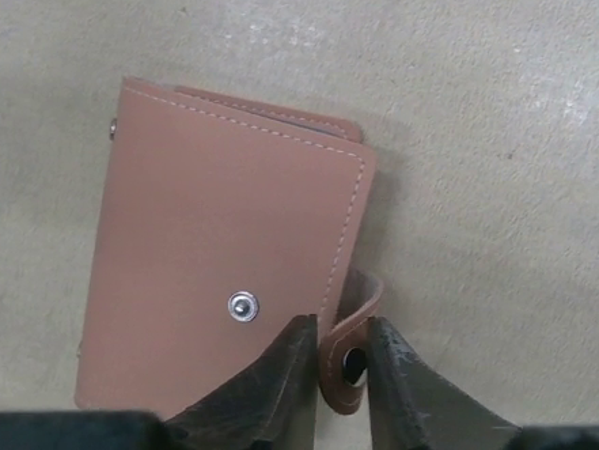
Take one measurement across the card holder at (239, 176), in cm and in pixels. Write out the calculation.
Real span: about 8.5 cm
Opposite edges: (96, 241), (381, 283)
Span in pixels = sqrt((381 - 96)^2 + (283 - 241)^2) = 288 px
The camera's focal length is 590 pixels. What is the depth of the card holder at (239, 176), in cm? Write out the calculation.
Distance = focal length * real span / span in pixels = 590 * 8.5 / 288 = 17.4 cm
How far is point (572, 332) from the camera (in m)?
0.173
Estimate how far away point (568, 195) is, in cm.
16.6
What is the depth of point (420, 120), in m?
0.169
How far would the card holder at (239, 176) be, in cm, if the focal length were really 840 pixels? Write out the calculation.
Distance = focal length * real span / span in pixels = 840 * 8.5 / 288 = 24.8 cm
